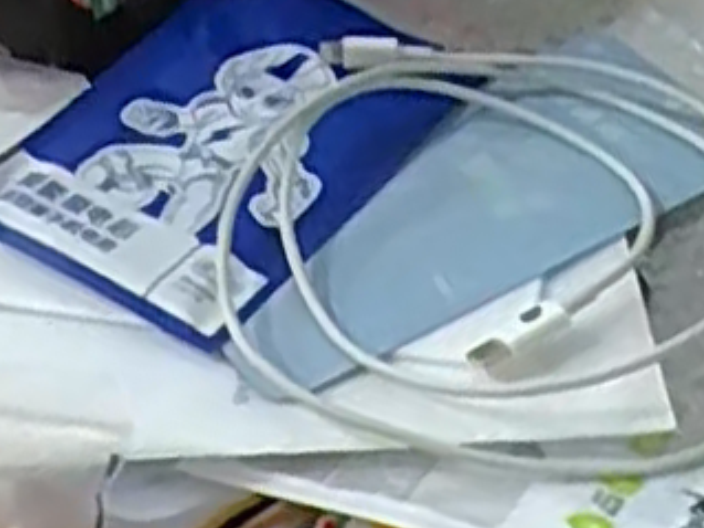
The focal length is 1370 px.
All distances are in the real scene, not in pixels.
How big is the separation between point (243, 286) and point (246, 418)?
0.133 ft

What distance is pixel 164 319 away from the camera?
0.32m

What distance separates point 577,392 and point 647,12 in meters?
0.17

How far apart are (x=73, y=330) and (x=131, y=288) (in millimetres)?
17

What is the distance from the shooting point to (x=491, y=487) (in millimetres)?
288

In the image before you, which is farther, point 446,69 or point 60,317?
point 446,69

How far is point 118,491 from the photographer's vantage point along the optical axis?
292 millimetres

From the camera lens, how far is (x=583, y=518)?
0.28 m

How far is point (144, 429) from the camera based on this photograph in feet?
0.95

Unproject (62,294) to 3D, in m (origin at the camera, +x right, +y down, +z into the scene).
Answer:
(-0.070, 0.007, 0.331)

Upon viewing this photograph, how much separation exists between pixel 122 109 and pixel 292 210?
2.43 inches

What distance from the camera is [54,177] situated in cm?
35.7

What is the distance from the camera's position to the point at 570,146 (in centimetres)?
37.8

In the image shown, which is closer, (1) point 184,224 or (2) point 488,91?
(1) point 184,224

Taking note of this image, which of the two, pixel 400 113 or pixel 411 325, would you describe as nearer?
pixel 411 325

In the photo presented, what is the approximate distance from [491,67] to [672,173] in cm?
6.9

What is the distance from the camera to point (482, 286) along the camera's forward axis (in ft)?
1.10

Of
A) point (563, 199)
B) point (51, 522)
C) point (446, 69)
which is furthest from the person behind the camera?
point (446, 69)

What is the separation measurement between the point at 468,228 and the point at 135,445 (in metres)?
0.11

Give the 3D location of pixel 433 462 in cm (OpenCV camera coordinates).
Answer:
(1.8, 4.3, 29.6)

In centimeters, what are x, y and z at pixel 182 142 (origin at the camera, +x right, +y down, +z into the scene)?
(-4.6, -3.3, 37.3)

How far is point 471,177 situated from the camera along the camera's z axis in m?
0.37

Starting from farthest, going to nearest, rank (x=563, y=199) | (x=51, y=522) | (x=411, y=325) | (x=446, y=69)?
1. (x=446, y=69)
2. (x=563, y=199)
3. (x=411, y=325)
4. (x=51, y=522)
